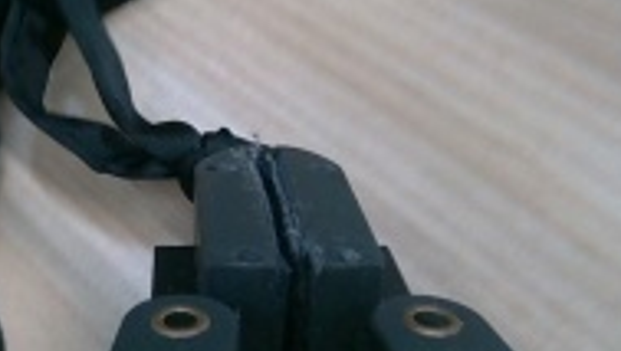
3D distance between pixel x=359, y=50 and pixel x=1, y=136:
6.9 cm
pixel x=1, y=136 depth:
11.6 cm
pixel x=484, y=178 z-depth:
12.7 cm
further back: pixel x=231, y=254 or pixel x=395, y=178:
Pixel x=395, y=178
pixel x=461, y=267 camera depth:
11.8 cm
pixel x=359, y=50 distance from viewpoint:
14.1 cm
